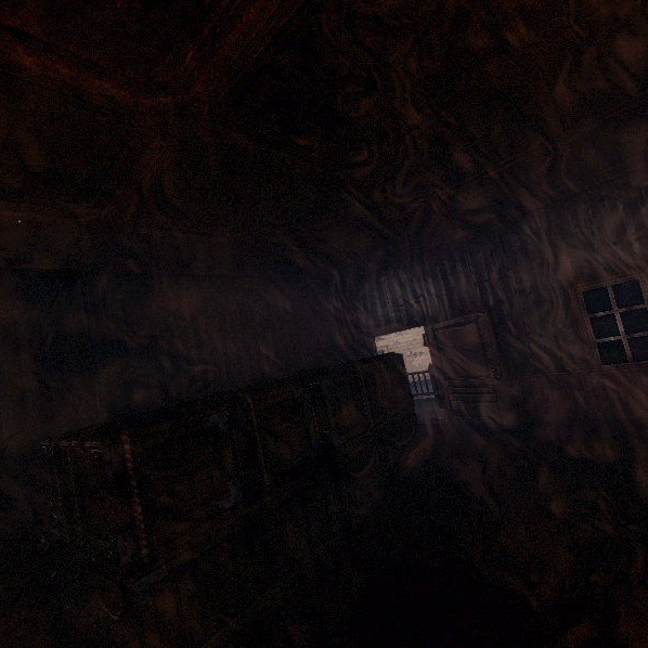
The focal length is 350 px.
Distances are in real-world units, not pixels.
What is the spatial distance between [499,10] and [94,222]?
4014 mm

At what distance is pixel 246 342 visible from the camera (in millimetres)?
6203

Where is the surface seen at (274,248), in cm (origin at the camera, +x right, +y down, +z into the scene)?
(-83, -127, 585)

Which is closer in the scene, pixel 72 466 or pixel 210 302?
pixel 72 466

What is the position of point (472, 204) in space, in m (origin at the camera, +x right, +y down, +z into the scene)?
(2.49, -2.00, 5.79)

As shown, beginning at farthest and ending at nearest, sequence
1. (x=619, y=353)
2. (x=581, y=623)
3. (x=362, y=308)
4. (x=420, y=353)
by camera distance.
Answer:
(x=420, y=353) → (x=362, y=308) → (x=619, y=353) → (x=581, y=623)

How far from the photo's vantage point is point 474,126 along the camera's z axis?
3.49m

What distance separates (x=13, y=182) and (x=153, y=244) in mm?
1797

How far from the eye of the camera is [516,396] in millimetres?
6607

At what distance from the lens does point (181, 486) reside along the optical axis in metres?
2.69

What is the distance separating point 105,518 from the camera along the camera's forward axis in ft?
8.21

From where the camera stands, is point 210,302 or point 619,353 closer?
point 210,302

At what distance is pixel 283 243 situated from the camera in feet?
18.6

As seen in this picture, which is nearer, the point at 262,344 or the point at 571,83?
the point at 571,83

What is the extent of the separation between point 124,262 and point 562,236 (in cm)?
704

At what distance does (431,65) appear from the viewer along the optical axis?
8.44 ft

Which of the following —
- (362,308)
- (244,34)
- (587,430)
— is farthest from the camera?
(362,308)

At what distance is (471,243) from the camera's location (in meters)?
6.96

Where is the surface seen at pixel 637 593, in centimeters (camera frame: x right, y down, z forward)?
(214, 183, 235)

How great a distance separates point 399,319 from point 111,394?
5.92 meters

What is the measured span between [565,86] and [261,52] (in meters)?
2.81

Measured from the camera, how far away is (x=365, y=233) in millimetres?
6092

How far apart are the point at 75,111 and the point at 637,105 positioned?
17.6 ft
